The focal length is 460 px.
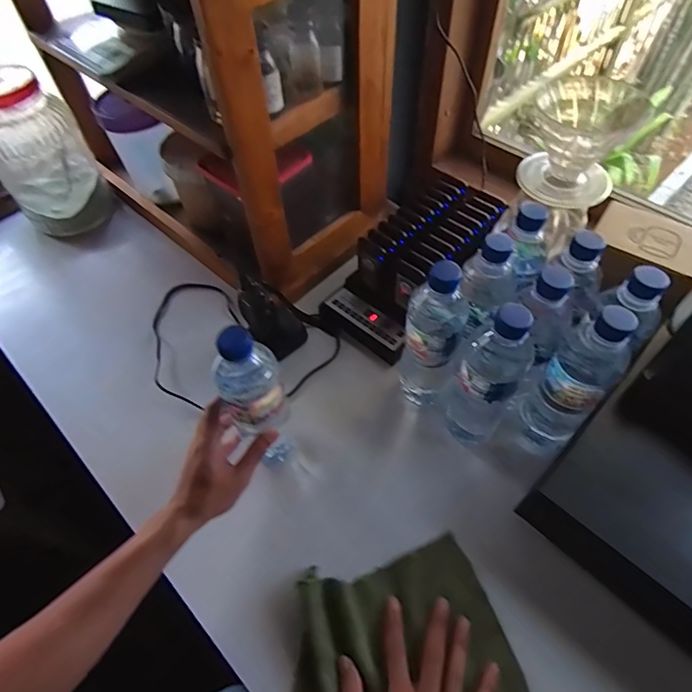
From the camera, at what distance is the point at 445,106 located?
0.764 metres

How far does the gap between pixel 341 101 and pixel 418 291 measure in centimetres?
29.7

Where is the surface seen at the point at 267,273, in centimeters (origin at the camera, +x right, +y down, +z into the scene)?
(-11.1, -10.3, 65.1)

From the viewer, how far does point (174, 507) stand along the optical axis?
1.493ft

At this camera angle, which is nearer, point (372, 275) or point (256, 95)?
point (256, 95)

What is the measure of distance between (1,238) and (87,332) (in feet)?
0.751

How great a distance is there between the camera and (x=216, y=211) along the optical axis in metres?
0.720

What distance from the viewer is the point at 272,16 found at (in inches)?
19.86

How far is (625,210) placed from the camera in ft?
1.755

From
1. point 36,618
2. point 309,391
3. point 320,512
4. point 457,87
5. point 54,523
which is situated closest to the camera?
point 36,618

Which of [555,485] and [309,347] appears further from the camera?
[309,347]

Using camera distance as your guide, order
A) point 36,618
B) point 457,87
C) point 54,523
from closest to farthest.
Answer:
point 36,618 → point 457,87 → point 54,523

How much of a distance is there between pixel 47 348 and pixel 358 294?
504 mm

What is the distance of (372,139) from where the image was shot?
2.170 feet

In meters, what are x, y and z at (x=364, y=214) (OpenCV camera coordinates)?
(0.030, -0.213, 0.747)

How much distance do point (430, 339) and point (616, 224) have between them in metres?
0.258

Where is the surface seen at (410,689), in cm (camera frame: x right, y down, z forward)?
(5.9, 31.3, 41.9)

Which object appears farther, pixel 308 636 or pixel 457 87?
pixel 457 87

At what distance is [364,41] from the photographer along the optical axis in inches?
21.92

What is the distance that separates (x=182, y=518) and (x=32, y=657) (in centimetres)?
14.8

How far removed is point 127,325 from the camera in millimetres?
781

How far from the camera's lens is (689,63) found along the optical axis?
212.9 cm

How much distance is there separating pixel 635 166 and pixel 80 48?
7.493 ft
